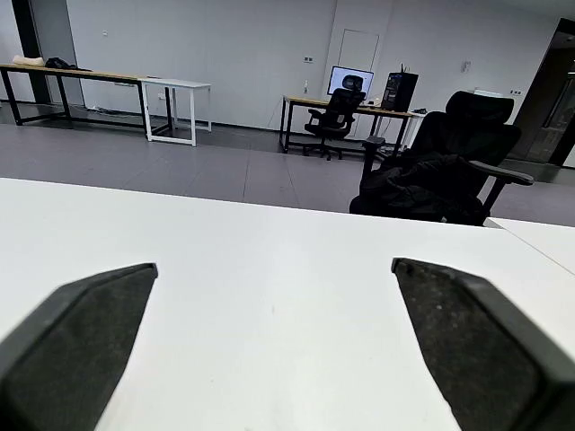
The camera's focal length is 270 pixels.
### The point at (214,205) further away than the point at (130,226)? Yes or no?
yes

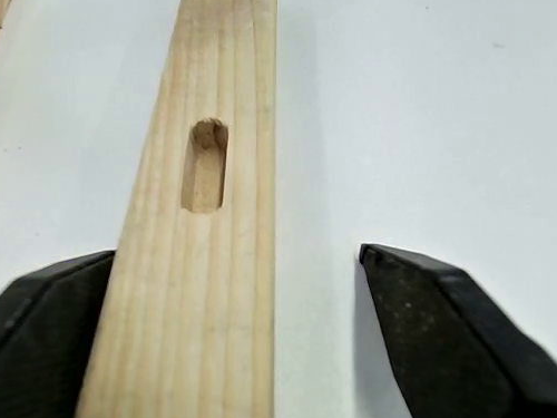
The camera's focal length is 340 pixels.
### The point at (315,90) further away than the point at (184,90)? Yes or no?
yes

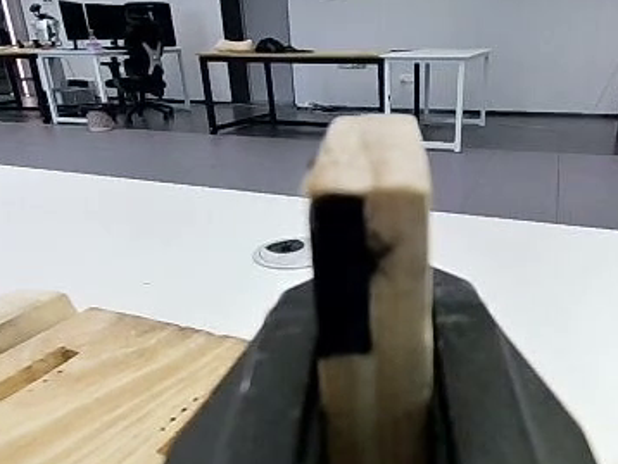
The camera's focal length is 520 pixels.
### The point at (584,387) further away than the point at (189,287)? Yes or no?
no

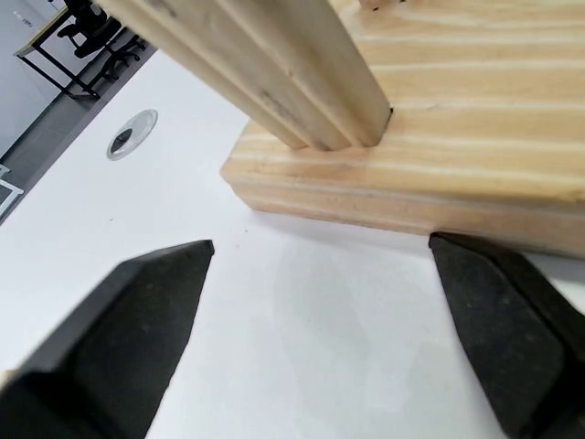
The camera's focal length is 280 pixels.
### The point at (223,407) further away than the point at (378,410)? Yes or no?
yes

